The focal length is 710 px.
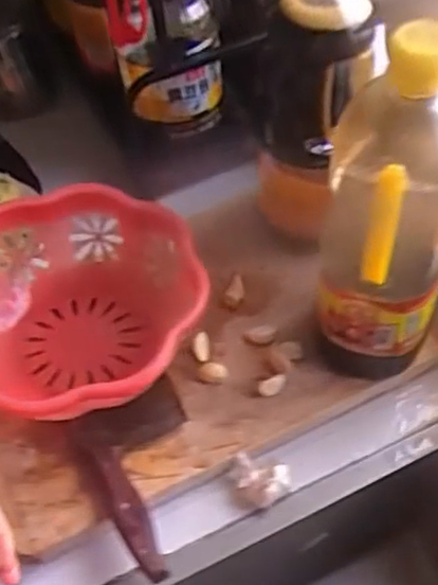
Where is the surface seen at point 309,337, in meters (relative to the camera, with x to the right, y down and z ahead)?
(0.088, 0.045, 0.690)

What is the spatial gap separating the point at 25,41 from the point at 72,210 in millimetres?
361

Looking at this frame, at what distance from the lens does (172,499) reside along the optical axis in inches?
25.16

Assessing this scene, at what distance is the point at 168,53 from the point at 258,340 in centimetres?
32.8

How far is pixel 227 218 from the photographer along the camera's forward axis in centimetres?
79.0

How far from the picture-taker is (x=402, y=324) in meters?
0.603

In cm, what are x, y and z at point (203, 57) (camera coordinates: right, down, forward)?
(-1.5, -24.0, 77.6)

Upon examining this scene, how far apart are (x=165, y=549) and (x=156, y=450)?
88mm

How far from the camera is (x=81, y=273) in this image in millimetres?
755

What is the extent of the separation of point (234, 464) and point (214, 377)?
0.087m

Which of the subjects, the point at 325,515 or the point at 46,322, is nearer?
the point at 325,515

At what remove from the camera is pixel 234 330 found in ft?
2.362

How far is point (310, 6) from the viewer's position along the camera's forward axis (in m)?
0.601

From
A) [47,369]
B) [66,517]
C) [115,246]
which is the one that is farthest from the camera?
[115,246]

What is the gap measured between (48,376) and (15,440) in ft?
0.218

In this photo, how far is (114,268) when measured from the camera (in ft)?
2.470

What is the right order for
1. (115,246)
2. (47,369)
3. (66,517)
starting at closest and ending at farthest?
1. (66,517)
2. (47,369)
3. (115,246)

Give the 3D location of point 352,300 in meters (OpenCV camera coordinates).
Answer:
(0.111, 0.007, 0.590)

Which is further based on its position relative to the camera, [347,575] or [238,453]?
[347,575]

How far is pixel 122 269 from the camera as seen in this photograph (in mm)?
749

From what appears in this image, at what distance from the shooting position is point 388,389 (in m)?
0.678

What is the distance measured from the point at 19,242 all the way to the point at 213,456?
0.333 m
